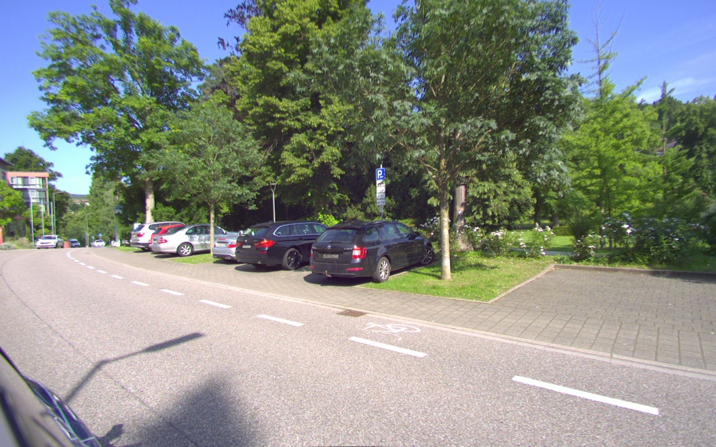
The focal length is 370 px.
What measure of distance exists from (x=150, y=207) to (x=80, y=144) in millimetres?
7696

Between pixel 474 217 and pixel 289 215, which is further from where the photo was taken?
pixel 289 215

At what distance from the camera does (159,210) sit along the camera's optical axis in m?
29.1

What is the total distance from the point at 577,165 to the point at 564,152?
6801 cm

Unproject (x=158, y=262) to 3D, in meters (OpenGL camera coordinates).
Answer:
(-8.42, -1.70, -16.16)

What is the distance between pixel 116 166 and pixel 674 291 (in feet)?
108

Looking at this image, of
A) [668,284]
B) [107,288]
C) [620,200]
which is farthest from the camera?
[620,200]

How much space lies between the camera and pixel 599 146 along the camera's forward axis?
1675cm

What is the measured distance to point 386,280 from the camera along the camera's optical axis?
8.88 meters

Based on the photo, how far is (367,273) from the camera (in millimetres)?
8349

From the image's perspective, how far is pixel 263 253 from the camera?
10.8 m

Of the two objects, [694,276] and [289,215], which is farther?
[289,215]

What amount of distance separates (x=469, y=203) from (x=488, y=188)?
1.53 meters

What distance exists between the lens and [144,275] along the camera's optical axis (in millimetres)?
12385

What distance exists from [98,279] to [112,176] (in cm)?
1977

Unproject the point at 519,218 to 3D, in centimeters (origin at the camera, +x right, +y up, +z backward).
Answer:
(913, 18, -2037)

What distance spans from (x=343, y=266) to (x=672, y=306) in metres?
5.74

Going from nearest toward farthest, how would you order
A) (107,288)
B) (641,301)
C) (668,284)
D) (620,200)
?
(641,301)
(668,284)
(107,288)
(620,200)

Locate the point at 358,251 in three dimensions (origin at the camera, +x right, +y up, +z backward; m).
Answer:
(0.15, -0.65, -8.45)

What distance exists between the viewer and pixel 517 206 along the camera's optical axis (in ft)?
68.4

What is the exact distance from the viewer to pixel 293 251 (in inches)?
450

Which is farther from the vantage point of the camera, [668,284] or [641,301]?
[668,284]

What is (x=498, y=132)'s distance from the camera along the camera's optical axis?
25.4ft
